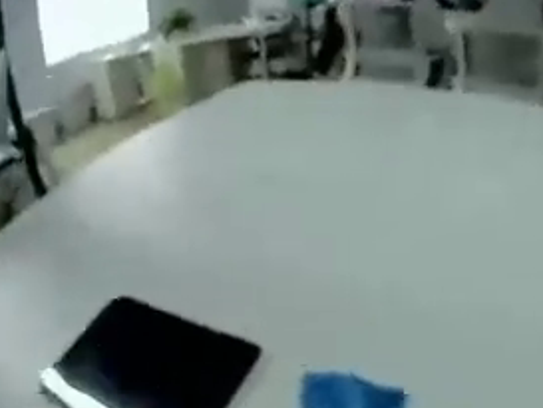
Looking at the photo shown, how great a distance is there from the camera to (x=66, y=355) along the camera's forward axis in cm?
40.9

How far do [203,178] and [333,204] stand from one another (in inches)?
10.75

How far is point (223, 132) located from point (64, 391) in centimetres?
72.6

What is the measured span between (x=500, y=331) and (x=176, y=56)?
451.2 cm

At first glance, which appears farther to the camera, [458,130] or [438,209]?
[458,130]

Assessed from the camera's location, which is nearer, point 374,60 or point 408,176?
point 408,176

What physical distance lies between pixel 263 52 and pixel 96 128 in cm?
208.5

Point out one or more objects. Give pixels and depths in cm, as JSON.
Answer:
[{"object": "white table", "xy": [532, 287], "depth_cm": 37.3}]

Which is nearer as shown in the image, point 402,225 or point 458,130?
point 402,225

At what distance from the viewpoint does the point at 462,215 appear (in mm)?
515

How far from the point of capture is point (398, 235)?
1.629 feet

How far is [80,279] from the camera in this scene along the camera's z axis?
0.55 metres

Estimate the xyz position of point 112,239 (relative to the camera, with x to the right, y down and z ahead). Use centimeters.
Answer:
(-25.3, 4.6, 62.7)

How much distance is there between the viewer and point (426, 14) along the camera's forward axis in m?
2.22

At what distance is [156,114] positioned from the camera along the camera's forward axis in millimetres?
4428

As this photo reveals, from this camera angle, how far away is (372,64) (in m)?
2.49

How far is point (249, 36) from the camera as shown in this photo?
15.494 ft

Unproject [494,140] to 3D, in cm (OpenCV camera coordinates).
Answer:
(42.9, -14.0, 74.2)
